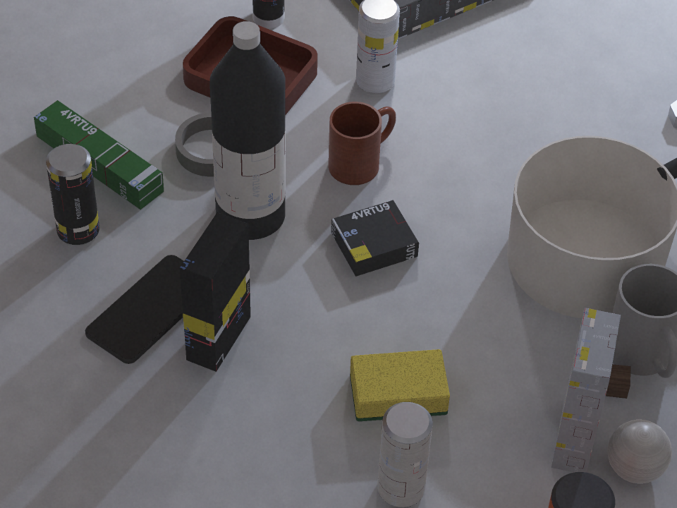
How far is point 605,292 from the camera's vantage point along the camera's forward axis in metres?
2.020

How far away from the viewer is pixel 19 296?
206.2 cm

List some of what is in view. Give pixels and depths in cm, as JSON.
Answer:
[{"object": "box", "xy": [374, 238], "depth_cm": 209.9}]

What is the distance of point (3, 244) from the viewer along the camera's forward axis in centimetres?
211.5

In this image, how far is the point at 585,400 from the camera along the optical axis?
1.813 m

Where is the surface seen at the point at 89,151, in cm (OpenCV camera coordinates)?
(-31.6, -13.1, 216.9)

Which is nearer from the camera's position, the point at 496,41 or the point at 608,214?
the point at 608,214

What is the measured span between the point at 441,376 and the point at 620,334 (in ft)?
0.708

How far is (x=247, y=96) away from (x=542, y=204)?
0.443 m

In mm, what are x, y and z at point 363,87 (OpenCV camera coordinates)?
(34, -225, 2296)

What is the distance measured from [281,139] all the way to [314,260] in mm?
170

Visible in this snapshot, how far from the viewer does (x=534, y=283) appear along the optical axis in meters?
2.057

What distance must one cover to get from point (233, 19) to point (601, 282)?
670 millimetres

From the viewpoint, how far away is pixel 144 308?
2.044 meters

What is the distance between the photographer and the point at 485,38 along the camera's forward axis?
237.8 cm

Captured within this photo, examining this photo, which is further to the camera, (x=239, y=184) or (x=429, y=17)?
(x=429, y=17)

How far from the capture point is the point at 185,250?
2116 mm

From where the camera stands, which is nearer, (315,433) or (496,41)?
(315,433)
